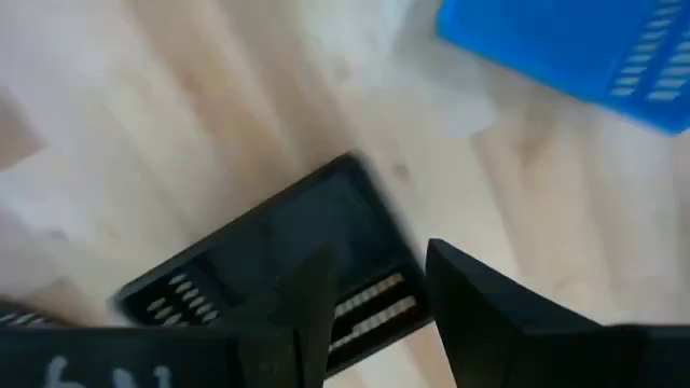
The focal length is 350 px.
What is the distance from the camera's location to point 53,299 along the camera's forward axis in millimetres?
251

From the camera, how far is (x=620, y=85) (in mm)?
218

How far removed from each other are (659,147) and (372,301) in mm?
242

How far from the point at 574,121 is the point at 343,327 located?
0.22 m

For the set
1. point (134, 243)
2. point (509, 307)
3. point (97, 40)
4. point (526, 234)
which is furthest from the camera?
point (526, 234)

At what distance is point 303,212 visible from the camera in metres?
0.24

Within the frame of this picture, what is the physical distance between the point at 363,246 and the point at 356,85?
112 mm

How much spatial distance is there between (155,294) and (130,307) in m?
0.01

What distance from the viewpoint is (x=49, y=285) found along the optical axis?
24.7cm

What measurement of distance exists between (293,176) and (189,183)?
70mm

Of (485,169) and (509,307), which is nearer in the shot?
(509,307)

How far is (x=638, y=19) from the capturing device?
22.2 cm

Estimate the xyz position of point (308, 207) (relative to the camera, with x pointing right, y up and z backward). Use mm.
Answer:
(-26, -8, -242)

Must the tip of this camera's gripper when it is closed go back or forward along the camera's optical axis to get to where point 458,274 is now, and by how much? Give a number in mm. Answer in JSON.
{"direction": "back", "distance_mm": 29}

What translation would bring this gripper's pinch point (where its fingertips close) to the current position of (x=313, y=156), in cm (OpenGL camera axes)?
(-3.3, 4.5, -12.6)

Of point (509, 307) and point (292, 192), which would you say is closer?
point (509, 307)

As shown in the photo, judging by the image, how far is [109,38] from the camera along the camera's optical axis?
201 millimetres

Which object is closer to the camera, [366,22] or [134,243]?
[366,22]

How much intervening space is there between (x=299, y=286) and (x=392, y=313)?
0.550 ft

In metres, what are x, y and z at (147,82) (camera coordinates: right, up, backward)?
(-0.121, 0.069, -0.211)

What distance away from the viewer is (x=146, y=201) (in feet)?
0.77

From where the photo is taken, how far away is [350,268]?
10.14 inches

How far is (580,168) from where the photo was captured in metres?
0.26

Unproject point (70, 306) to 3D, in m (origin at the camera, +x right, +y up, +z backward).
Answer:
(-0.203, -0.082, -0.254)

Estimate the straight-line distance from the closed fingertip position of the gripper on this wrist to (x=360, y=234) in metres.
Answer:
0.14

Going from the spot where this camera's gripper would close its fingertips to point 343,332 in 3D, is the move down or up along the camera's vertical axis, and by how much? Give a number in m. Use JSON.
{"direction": "down", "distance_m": 0.073}

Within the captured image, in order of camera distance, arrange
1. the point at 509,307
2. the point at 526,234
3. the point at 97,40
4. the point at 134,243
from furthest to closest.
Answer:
the point at 526,234 → the point at 134,243 → the point at 97,40 → the point at 509,307
